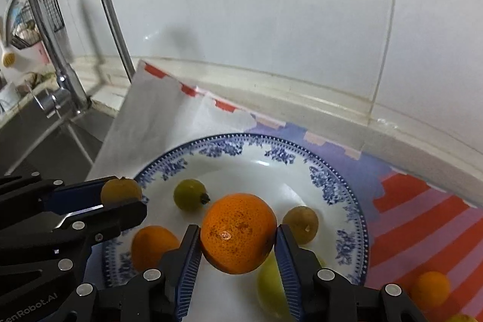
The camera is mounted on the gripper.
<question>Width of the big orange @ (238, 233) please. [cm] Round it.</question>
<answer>4</answer>
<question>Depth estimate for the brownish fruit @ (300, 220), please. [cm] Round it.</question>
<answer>16</answer>
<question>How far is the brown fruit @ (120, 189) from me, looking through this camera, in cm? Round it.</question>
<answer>14</answer>
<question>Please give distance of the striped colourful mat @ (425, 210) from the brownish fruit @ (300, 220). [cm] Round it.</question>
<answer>14</answer>
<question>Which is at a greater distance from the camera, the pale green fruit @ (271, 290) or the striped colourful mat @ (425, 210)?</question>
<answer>striped colourful mat</answer>
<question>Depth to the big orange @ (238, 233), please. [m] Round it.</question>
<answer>0.10</answer>
